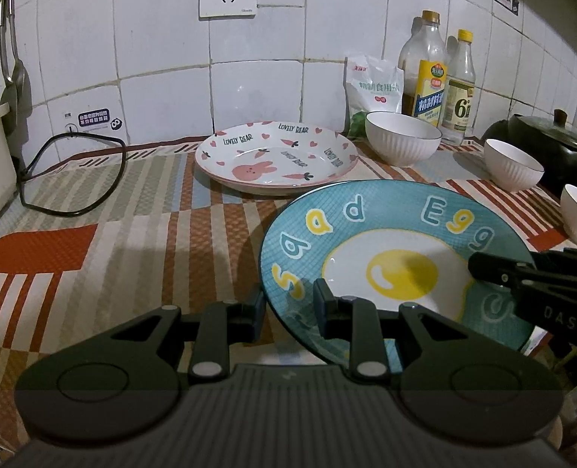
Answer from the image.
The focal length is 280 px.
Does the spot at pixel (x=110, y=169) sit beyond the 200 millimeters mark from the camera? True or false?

True.

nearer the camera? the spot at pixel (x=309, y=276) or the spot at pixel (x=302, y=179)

Of the spot at pixel (x=309, y=276) and the spot at pixel (x=302, y=179), the one in front from the camera's view is the spot at pixel (x=309, y=276).

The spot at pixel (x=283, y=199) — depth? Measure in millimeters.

The range from the camera to the spot at pixel (x=283, y=199) is 303 millimeters.

